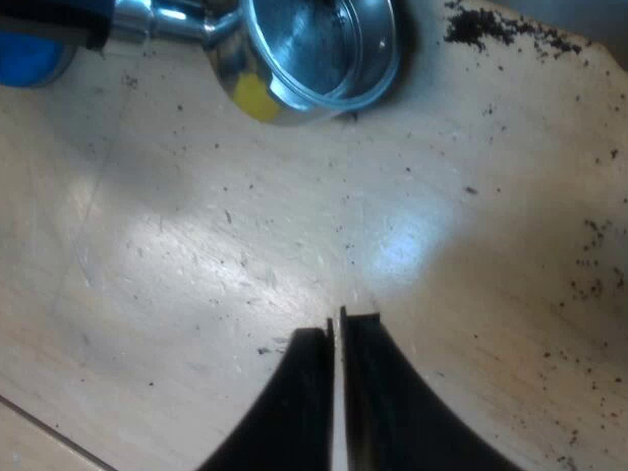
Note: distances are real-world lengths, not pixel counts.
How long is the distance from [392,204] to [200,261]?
0.273 ft

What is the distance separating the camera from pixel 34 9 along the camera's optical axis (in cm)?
18.0

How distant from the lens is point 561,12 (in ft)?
0.71

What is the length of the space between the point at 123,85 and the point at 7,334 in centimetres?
12.3

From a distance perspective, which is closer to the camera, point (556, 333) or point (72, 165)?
point (556, 333)

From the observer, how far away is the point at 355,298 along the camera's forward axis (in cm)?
24.2

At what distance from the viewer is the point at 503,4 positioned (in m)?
0.22

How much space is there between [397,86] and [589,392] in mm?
131

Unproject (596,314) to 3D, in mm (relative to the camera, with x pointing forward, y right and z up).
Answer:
(220, 100, -28)

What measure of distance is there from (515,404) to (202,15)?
0.18 m

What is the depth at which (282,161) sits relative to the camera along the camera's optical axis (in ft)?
0.81

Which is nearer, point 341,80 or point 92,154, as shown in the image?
point 341,80

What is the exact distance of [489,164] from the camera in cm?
22.7

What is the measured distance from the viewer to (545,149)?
222 mm

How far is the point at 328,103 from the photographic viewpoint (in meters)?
0.21

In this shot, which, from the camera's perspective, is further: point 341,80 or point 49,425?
point 49,425

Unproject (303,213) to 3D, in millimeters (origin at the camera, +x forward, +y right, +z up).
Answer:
(246, -4, 9)

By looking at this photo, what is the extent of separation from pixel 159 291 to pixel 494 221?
0.457ft

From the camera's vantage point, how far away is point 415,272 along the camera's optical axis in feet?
0.77

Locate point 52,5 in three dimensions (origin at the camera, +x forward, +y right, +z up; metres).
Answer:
(0.182, -0.075, 0.066)

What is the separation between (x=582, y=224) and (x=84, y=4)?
0.18 metres
